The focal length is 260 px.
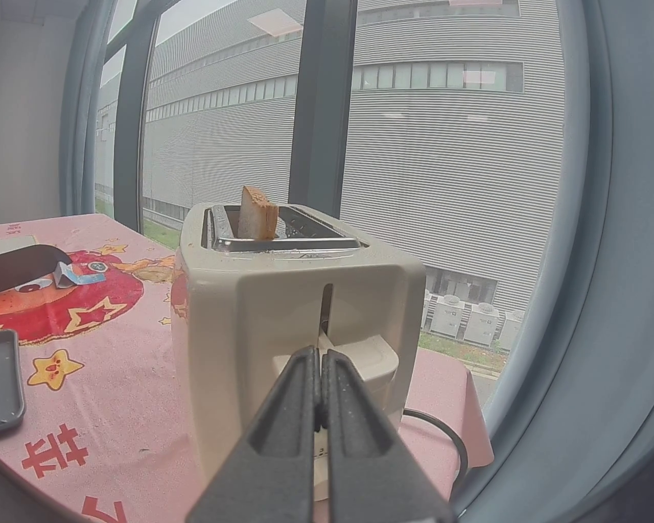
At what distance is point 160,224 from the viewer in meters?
1.355

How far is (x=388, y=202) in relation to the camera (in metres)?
0.665

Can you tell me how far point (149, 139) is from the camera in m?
1.302

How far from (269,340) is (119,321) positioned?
315 mm

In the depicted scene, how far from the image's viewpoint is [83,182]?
5.202 feet

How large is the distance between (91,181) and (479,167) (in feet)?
8.289

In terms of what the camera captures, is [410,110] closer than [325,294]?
No

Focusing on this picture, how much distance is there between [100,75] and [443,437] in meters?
2.746

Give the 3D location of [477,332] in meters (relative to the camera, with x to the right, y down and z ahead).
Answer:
(0.383, 0.191, 0.628)

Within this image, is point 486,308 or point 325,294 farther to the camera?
point 486,308

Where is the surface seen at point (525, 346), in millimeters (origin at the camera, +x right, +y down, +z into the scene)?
(348, 162, 404)

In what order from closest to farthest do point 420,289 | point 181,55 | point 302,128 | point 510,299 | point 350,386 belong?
point 350,386, point 420,289, point 510,299, point 302,128, point 181,55

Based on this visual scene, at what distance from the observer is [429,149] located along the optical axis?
577 mm

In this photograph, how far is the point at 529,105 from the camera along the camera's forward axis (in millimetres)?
431

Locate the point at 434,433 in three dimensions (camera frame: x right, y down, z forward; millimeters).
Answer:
(89, 149, 201)

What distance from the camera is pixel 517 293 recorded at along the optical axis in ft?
1.806

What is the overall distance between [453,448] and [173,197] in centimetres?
143.5

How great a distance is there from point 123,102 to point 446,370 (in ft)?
6.594

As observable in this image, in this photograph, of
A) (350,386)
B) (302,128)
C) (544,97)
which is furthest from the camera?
(302,128)

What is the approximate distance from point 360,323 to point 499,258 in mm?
578

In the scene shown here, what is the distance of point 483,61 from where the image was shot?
449 millimetres

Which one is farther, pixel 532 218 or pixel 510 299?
pixel 510 299

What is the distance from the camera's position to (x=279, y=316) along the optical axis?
10.5 centimetres
